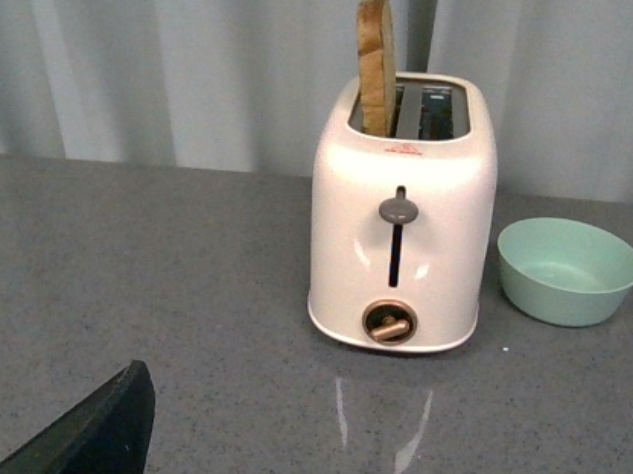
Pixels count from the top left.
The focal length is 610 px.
**Not the length, the width: how wide is the white pop-up toaster?
Options: 11.9 cm | 7.3 cm**
11.9 cm

**Report the point-to-point distance between the white pop-up toaster located at (402, 201) and the brown slice located at (375, 29).
Options: 21.5 cm | 13.1 cm**
13.1 cm

**Tell me which of the brown slice and the mint-green bowl is more distant from the lens.
Options: the brown slice | the mint-green bowl**
the mint-green bowl

